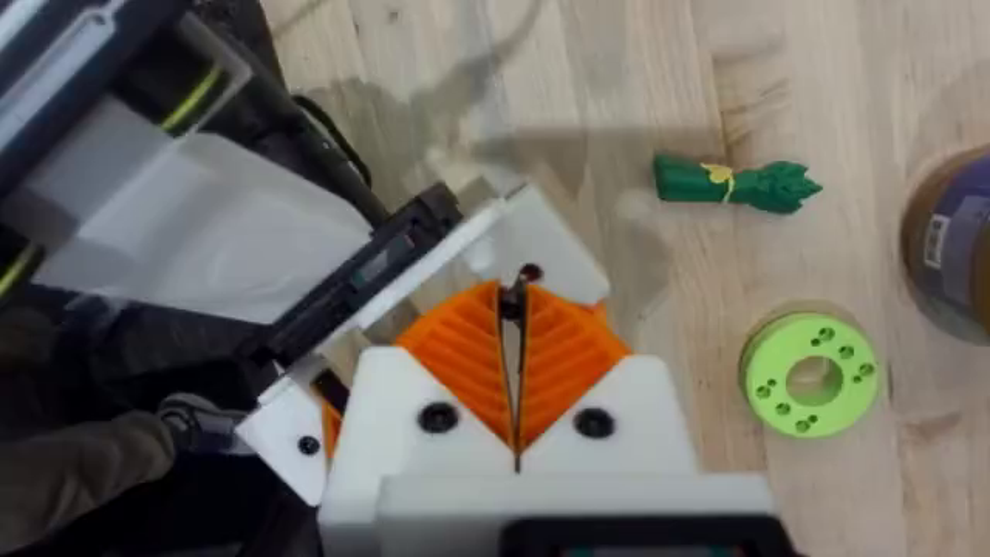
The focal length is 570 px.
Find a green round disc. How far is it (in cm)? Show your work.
Location: (809, 364)
Edges: (741, 375), (879, 375)
Apparent size = 879 - 741 = 138 px
Real size: about 9.0 cm
Distance from the camera = focal length * real size / apparent size = 570 * 9.0 / 138 = 37.2 cm
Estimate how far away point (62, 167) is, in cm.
12.9
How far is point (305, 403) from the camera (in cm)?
25.0
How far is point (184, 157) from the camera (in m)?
0.146
